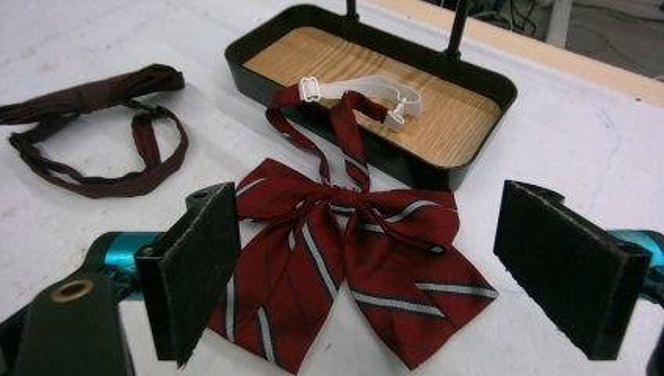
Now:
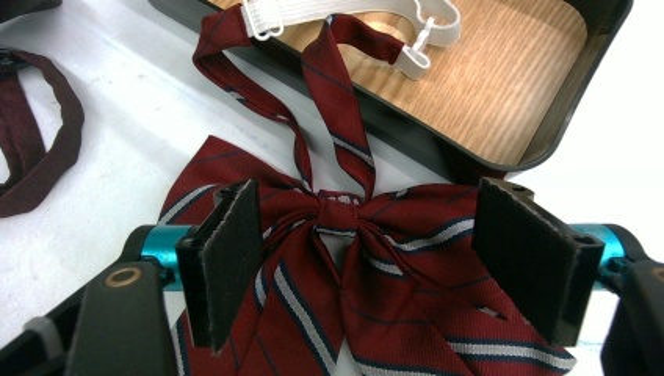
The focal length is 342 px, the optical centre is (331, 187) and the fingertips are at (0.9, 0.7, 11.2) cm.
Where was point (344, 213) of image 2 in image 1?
[349, 196]
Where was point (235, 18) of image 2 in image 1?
[294, 90]
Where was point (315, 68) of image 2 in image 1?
[337, 114]
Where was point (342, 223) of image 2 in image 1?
[347, 202]
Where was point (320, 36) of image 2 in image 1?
[341, 100]
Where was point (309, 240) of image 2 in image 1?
[325, 212]
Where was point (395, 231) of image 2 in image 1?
[381, 208]
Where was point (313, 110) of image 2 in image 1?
[333, 148]
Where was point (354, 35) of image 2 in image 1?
[361, 104]
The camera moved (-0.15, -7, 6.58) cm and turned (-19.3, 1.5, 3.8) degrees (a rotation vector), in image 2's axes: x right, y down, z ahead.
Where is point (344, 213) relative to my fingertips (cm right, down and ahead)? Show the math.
In image 1: (349, 196)
Lens distortion: small
With the camera's turn undone = (349, 196) rotated by (19.3, -1.5, -3.8) degrees = (337, 76)
Disparity in y = 76 - 213 = -137 px
Pixels from centre = 76 - 187 = -111 px
Depth = (focal length * move down - pixels from centre * move ahead) / disparity = (342 * (-7) - (-111) * 6.58) / (-137) = (-2394 - (-730.38)) / (-137) = -1663.62 / (-137) = 12.1 cm
Right of the camera = (x - centre x) * depth / focal length = (344 - 331) * 12.1 / 342 = 0.5 cm
Down from the camera = (y - centre y) * depth / focal length = (213 - 187) * 12.1 / 342 = 0.9 cm
From the fingertips = (right, down, depth) - fingertips = (0.5, 0.9, 12.1) - (0.9, 0.7, 11.2) = (-0.4, 0.2, 0.9) cm
If I closed now, would that point be between the fingertips? maybe
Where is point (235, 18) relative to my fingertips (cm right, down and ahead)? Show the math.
In image 1: (294, 90)
Lens distortion: small
With the camera's turn undone = (294, 90) rotated by (19.3, -1.5, -3.8) degrees = (266, -51)
Disparity in y = -51 - 18 = -69 px
Pixels from centre = -51 - 187 = -238 px
Depth = (focal length * move down - pixels from centre * move ahead) / disparity = (342 * (-7) - (-238) * 6.58) / (-69) = (-2394 - (-1566.04)) / (-69) = -827.96 / (-69) = 12.0 cm
Right of the camera = (x - centre x) * depth / focal length = (235 - 331) * 12.0 / 342 = -3.4 cm
Down from the camera = (y - centre y) * depth / focal length = (18 - 187) * 12.0 / 342 = -5.9 cm
From the fingertips = (right, down, depth) - fingertips = (-3.4, -5.9, 12.0) - (0.9, 0.7, 11.2) = (-4.3, -6.6, 0.8) cm
If I closed now, would that point be between the fingertips? no
